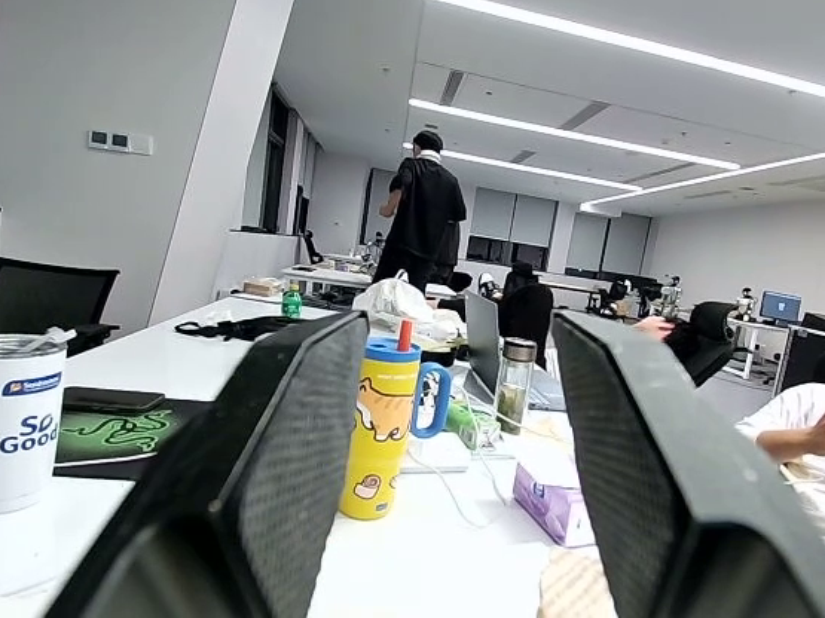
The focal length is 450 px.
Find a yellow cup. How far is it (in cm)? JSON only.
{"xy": [390, 388], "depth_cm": 52.3}
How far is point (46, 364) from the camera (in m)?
0.463
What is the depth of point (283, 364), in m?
0.069
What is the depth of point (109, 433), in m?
0.656
